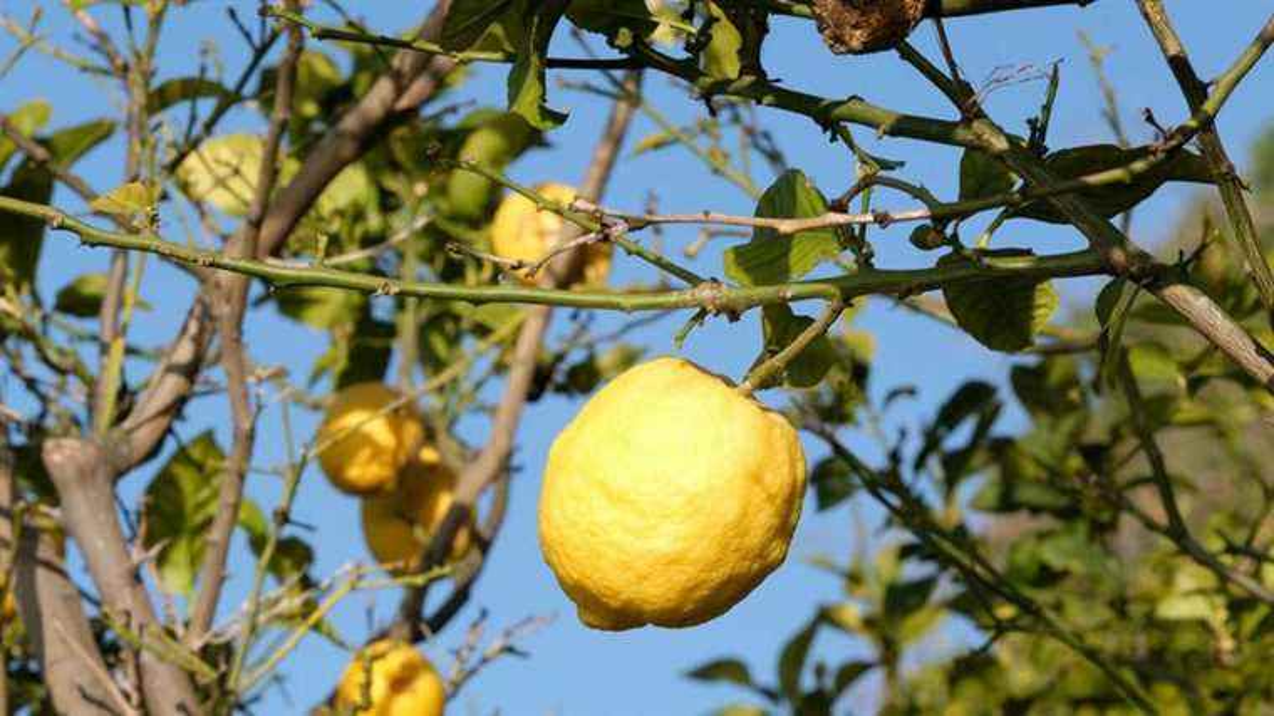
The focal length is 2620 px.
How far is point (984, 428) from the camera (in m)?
1.443
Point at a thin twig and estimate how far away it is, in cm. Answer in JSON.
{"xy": [792, 349], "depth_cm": 77.8}
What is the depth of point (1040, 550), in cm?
152.1
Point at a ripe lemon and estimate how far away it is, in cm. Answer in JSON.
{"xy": [668, 498], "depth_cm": 77.3}
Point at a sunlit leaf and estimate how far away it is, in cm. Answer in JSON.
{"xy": [999, 307], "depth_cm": 83.5}
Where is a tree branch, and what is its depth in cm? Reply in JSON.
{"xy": [515, 379], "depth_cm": 145.9}
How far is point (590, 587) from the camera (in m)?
0.791
